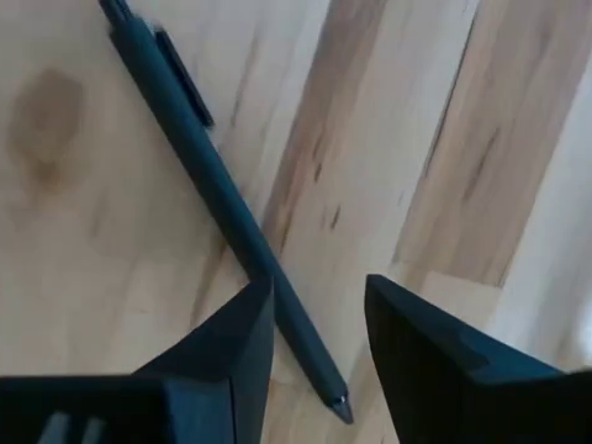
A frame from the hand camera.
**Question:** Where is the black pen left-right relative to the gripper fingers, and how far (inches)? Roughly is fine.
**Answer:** For the black pen: 2 inches to the left.

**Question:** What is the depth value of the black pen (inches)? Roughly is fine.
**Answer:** About 4 inches from the camera.

